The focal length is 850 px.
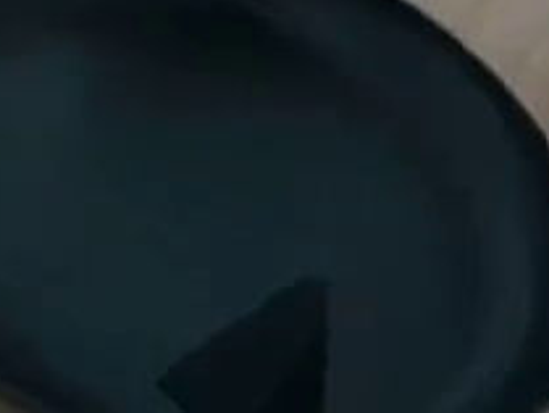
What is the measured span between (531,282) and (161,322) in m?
0.131

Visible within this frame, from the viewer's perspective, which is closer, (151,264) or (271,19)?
(151,264)

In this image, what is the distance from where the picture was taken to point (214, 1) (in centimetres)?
35.4

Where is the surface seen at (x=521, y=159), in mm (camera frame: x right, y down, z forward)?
(98, -19, 329)

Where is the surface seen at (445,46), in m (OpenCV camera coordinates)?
(0.073, -0.068, 0.356)

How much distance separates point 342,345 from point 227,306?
39 mm

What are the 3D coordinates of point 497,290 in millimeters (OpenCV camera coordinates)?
(80, 30, 299)

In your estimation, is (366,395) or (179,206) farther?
(179,206)

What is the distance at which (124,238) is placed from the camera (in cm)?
27.3

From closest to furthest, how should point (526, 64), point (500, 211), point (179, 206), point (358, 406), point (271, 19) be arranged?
point (358, 406) → point (179, 206) → point (500, 211) → point (271, 19) → point (526, 64)

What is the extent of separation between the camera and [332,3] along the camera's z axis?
1.189ft

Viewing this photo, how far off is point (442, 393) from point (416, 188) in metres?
0.095

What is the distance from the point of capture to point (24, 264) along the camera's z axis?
25.3cm

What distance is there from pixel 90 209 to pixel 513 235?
15.2cm

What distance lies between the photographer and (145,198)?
0.288 meters

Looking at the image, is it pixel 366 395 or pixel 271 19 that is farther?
pixel 271 19

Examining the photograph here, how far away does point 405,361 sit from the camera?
0.274 meters

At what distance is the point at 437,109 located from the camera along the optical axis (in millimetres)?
350

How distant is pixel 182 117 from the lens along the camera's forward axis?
318 millimetres

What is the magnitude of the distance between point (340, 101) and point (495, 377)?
136mm

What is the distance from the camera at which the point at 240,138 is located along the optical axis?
0.322 metres

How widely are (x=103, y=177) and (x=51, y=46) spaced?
2.37 inches

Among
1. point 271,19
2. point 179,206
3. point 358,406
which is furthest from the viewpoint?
point 271,19
